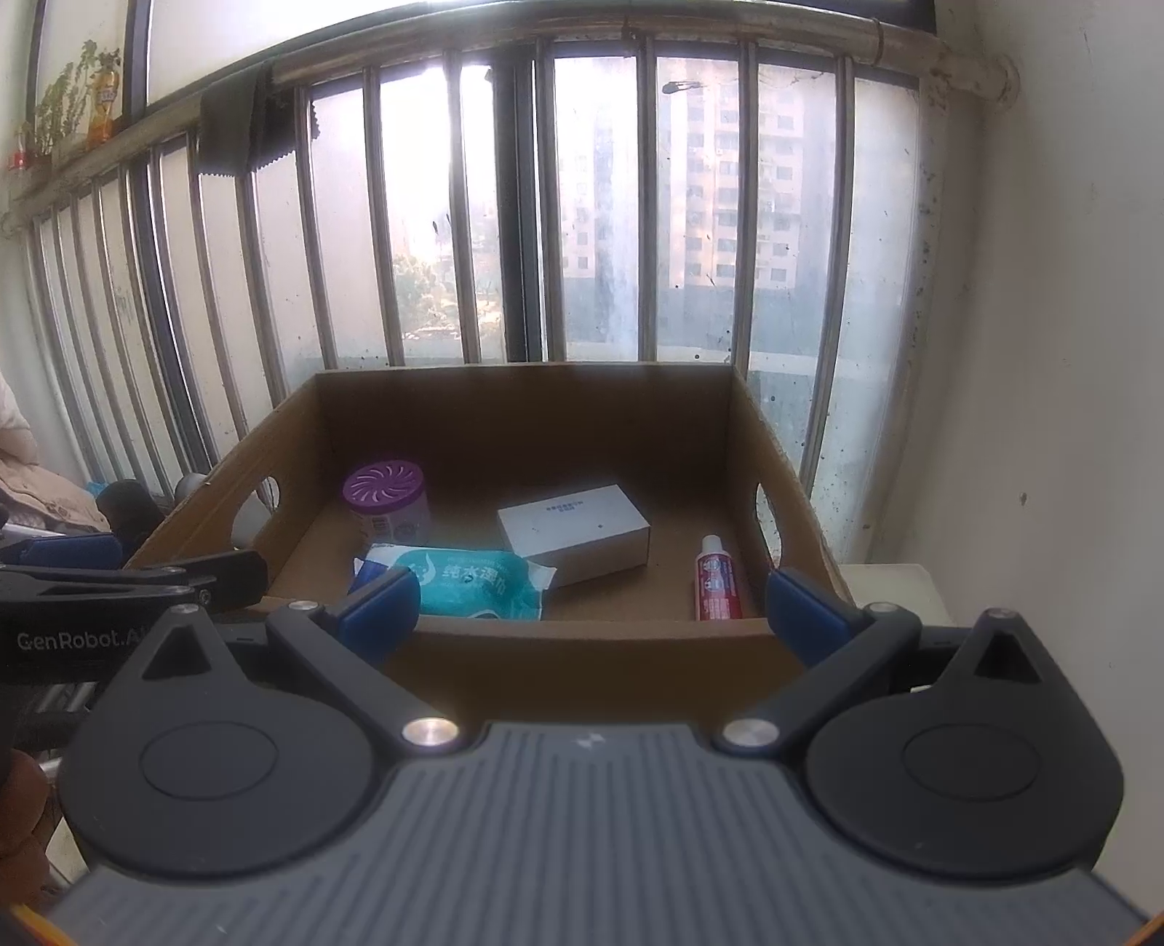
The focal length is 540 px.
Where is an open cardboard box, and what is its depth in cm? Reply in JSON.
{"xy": [583, 656], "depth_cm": 21.5}
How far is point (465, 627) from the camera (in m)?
0.220
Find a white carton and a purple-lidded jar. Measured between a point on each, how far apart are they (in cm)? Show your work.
White carton: pixel (575, 532), depth ≈ 39.4 cm
Purple-lidded jar: pixel (386, 499), depth ≈ 41.2 cm
Offset in the image plane ≈ 15.4 cm
Depth offset = 41.2 − 39.4 = 1.8 cm
Total distance = √(offset in the image plane² + depth offset²) = √(15.4² + 1.8²) = 15.5 cm
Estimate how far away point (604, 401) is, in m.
0.482
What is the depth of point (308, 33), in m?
0.651
